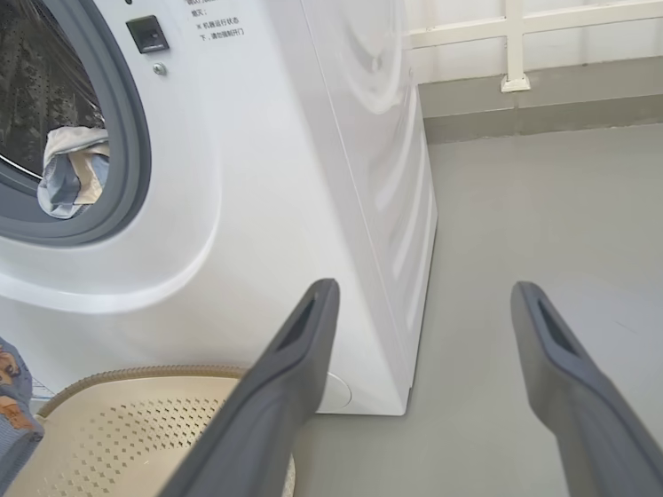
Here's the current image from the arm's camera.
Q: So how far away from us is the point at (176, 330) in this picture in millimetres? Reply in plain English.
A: Somewhere near 463 millimetres.
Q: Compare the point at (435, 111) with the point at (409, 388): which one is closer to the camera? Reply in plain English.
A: Pretty sure it's the point at (409, 388).
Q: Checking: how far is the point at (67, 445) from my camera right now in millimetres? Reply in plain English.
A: It's roughly 536 millimetres from the lens.
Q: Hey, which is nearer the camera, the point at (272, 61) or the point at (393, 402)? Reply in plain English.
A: That's the point at (272, 61).
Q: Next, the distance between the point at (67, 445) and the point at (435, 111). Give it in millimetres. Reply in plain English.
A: It comes to 782 millimetres.
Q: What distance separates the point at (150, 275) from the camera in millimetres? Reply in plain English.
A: Somewhere near 436 millimetres.
